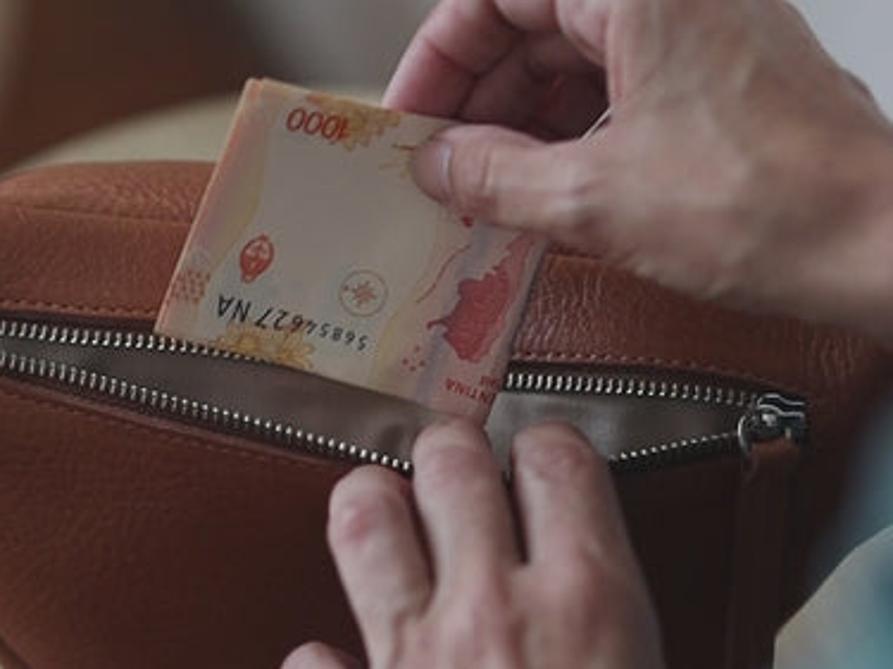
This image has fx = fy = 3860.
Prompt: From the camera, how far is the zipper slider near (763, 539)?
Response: ~0.936 metres.

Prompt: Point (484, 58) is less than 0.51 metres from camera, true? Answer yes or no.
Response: No.

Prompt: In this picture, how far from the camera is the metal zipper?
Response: ~0.926 metres.

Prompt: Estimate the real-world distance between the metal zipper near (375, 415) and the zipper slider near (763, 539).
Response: ~0.100 metres.

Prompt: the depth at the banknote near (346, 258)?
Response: ~0.915 metres.

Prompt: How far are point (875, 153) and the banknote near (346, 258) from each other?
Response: ~0.125 metres.

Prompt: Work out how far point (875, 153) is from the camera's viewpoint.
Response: ~0.886 metres.

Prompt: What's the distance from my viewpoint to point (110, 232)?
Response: ~0.926 metres.

